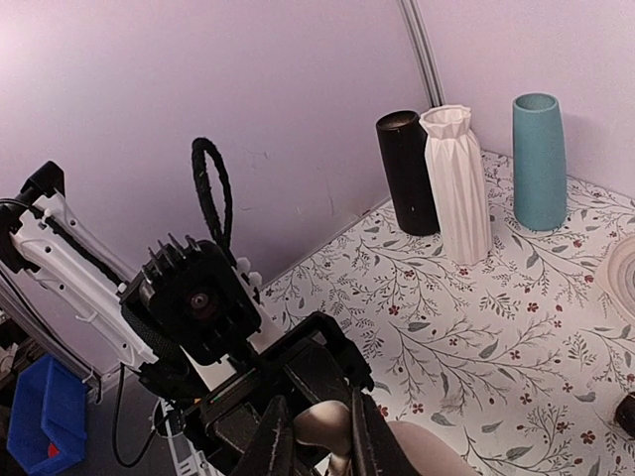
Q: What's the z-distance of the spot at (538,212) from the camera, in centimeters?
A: 46.4
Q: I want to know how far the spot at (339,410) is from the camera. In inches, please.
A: 3.3
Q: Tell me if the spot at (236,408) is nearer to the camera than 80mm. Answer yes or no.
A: No
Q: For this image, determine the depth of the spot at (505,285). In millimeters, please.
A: 445
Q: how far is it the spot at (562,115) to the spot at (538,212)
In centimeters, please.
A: 21.6
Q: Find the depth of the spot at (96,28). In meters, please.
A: 0.399
